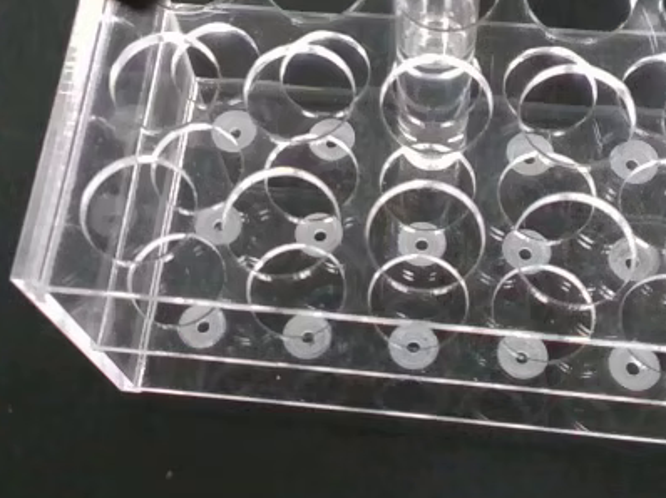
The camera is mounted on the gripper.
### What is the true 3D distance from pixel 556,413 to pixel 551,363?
1.1 cm.

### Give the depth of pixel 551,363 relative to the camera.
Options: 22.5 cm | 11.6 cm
22.5 cm

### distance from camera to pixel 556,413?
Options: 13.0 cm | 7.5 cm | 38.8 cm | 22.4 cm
22.4 cm

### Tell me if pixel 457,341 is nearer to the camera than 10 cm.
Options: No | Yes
No

